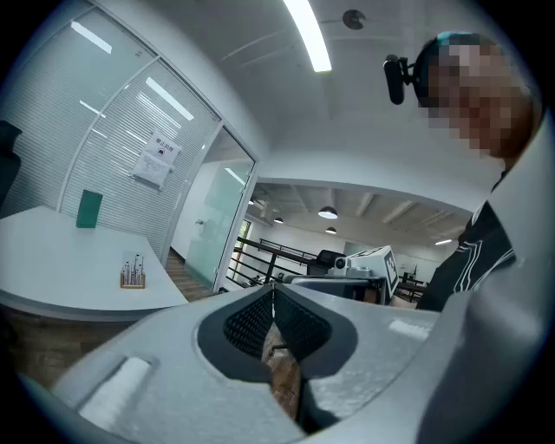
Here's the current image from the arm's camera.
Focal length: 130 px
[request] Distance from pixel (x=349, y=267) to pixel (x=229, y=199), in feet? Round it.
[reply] 8 ft.
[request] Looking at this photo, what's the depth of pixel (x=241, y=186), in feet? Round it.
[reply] 7 ft.
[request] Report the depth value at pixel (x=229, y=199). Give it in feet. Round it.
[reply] 7 ft.
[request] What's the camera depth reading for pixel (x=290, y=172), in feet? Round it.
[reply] 7 ft.
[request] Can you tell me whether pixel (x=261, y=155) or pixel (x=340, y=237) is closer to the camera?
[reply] Pixel (x=261, y=155).
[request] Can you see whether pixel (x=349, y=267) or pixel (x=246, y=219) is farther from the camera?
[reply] Pixel (x=246, y=219).
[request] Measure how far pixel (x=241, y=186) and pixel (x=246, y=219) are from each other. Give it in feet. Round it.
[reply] 12 ft.
